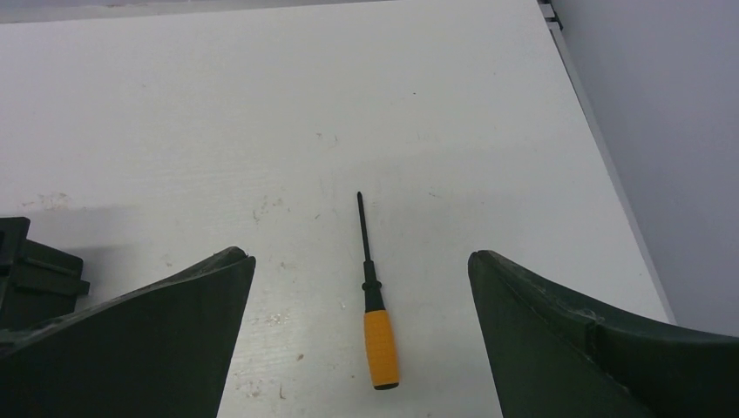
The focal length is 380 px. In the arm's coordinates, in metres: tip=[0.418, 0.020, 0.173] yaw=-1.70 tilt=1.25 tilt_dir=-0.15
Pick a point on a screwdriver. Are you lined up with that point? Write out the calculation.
Screwdriver: pixel (378, 330)
Where the gripper would land if lowered vertically: (350, 306)
Error right in the image ≈ 0.022 m
Error up in the image ≈ -0.019 m
Image right, in the arm's axes = (cos(yaw), sin(yaw)) = (cos(-1.70), sin(-1.70)) = (-0.129, -0.992)
Image up, in the arm's axes = (-sin(yaw), cos(yaw)) = (0.992, -0.129)
Move = error right × image right + error up × image up = 0.022 × (-0.129, -0.992) + (-0.019) × (0.992, -0.129) = (-0.022, -0.019) m
Goal = tip + move = (0.418, 0.020) + (-0.022, -0.019) = (0.396, 0.001) m
Distance to move = √((-0.022)² + (-0.019)²) = 0.029 m
Lined up (within 0.02 m)? 0.029 ≥ 0.02, so no
